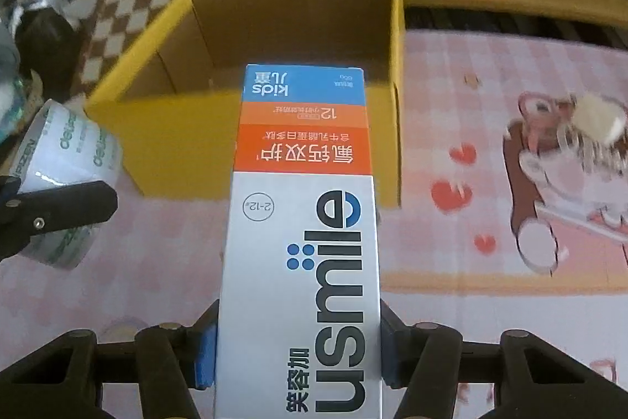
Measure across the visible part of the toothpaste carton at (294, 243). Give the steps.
Actual size ≈ 4.7 cm
Edge pixels: (226, 243), (377, 243)
Apparent size = 377 - 226 = 151 px
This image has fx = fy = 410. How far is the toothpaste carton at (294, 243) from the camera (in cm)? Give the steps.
Depth = focal length · actual size / apparent size = 410 · 4.7 / 151 = 12.8 cm
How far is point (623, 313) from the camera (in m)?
0.221
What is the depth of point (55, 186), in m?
0.160
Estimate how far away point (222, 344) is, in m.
0.113
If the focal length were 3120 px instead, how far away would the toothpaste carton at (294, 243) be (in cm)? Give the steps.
Depth = focal length · actual size / apparent size = 3120 · 4.7 / 151 = 97.1 cm
